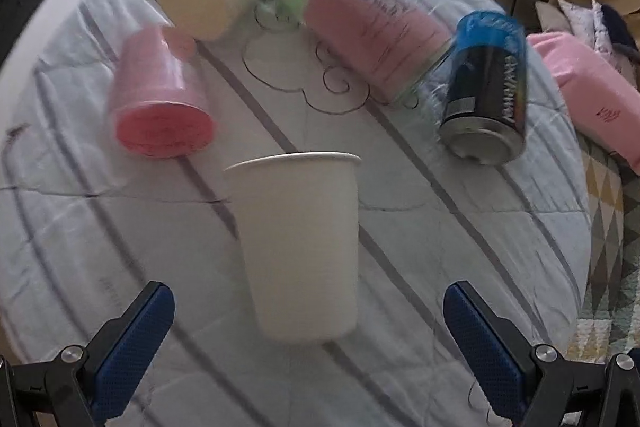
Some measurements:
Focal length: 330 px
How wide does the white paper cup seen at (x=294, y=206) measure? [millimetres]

Something like 57 mm.

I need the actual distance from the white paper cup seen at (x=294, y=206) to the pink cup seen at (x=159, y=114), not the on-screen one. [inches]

About 3.5 in, straight-line.

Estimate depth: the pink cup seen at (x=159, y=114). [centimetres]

The camera is 15.7 cm from the pink cup seen at (x=159, y=114).

